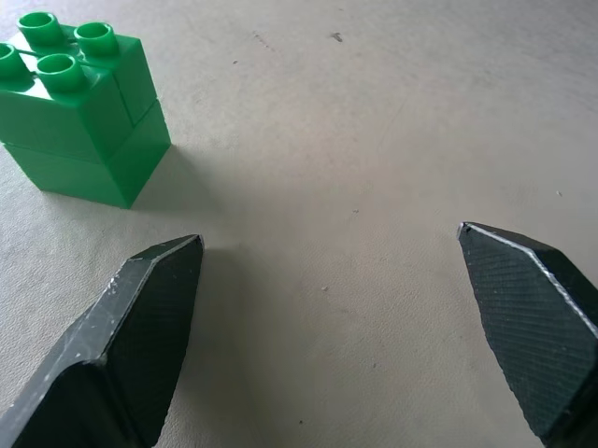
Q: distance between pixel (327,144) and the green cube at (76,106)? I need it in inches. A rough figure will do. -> It comes to 3 inches.
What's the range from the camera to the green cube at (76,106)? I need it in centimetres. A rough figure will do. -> About 8 centimetres.
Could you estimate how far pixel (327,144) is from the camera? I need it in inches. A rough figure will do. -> Its depth is about 5 inches.
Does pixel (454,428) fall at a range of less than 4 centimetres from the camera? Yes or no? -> no
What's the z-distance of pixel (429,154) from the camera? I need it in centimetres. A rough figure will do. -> It's roughly 13 centimetres from the lens.
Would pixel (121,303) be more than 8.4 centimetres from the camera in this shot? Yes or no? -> no
